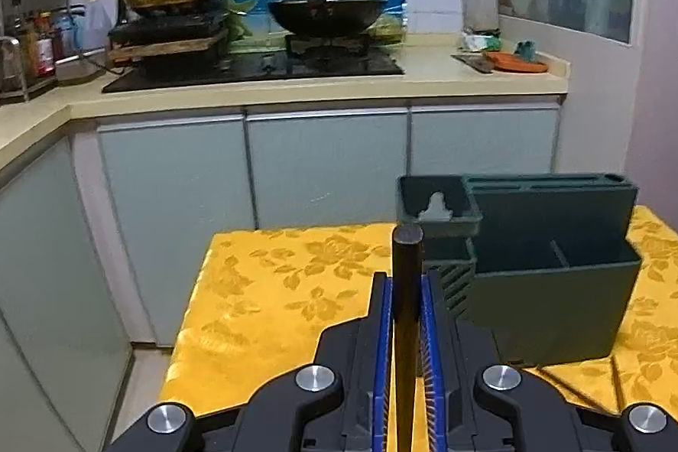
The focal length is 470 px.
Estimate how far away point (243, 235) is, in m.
0.606
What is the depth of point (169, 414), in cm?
6.0
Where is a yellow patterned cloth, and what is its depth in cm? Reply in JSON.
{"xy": [267, 326], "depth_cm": 44.6}
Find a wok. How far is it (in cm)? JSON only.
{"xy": [326, 15], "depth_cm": 106.8}
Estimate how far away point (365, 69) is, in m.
1.118
